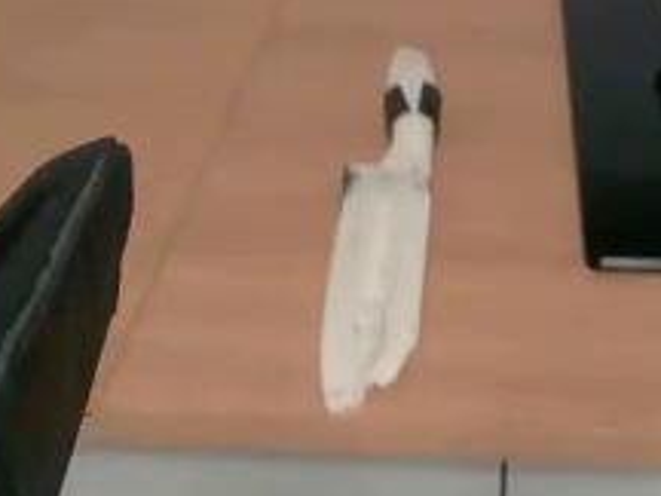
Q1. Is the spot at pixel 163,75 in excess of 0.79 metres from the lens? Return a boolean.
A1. False

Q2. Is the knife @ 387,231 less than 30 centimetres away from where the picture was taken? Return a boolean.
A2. False

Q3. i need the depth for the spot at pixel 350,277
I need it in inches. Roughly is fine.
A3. About 16 inches.

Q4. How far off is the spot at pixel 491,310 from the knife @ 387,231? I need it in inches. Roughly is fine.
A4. Roughly 2 inches in a straight line.

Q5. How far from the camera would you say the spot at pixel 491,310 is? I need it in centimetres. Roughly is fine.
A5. I'd say 42 centimetres.

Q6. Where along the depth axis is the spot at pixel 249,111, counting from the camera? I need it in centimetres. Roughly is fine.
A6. 55 centimetres, roughly.

